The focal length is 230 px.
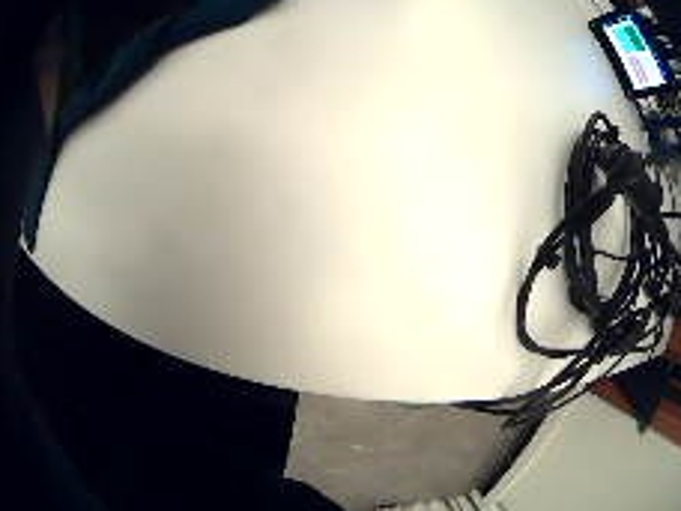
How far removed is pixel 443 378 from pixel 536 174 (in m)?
0.145

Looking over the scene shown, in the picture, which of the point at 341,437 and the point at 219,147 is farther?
the point at 341,437

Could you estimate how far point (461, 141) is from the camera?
0.107m

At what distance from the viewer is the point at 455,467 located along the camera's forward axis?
86.2 centimetres

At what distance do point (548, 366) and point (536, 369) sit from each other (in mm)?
16

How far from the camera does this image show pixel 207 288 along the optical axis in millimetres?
111

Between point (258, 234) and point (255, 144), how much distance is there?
44mm

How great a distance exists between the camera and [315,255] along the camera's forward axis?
0.110 m

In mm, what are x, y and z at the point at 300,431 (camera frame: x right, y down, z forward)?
(-212, 784, 876)

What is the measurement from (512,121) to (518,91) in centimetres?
3.0

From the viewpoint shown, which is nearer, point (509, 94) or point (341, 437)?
point (509, 94)

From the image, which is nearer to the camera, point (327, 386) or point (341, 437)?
point (327, 386)

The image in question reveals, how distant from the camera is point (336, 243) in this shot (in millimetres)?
109

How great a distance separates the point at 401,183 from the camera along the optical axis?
107mm

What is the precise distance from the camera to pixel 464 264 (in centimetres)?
11.4

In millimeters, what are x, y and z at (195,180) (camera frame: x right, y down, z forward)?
(-74, -37, 106)

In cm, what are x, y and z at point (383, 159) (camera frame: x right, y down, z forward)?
(2.0, -4.6, 10.5)

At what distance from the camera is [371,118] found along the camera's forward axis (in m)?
0.103

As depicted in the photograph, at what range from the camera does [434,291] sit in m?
0.115

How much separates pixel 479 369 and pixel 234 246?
16.3cm

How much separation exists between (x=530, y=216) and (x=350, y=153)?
114 mm
